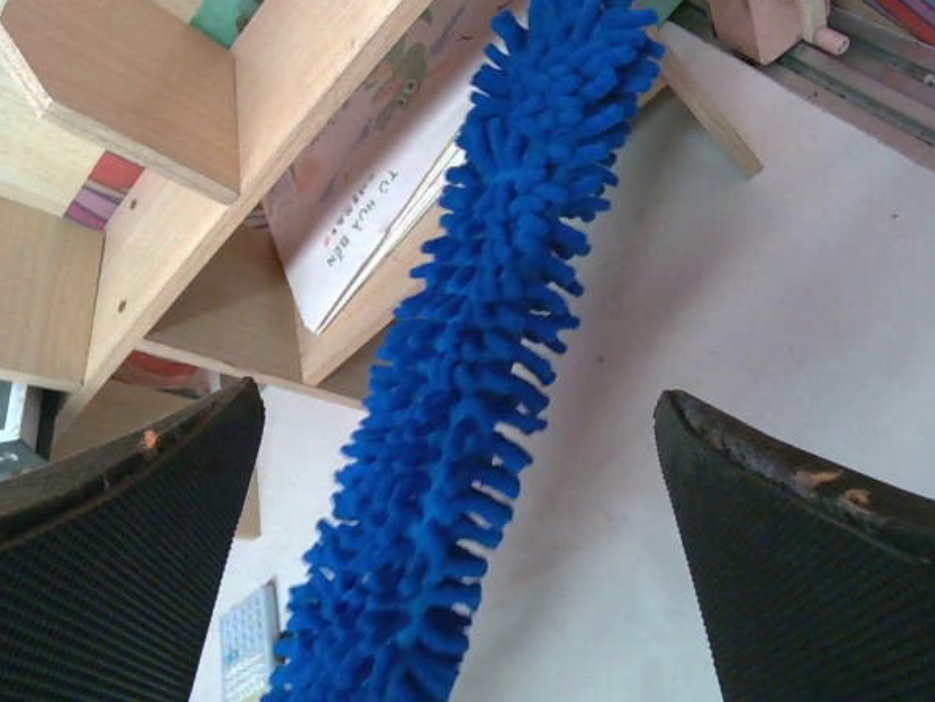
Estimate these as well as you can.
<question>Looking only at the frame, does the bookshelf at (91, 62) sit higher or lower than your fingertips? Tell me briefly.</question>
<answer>In the frame, the bookshelf at (91, 62) appears higher than the fingertips.</answer>
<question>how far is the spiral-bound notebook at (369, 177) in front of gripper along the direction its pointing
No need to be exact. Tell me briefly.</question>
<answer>Roughly 0.28 m ahead of the tips.</answer>
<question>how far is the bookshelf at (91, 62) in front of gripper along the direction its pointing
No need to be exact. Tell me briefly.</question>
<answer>Roughly 0.19 m ahead of the tips.</answer>
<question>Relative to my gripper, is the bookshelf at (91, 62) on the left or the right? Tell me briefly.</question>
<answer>It's left for the bookshelf at (91, 62).</answer>
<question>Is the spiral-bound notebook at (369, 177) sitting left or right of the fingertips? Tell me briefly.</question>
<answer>Easy: left.</answer>
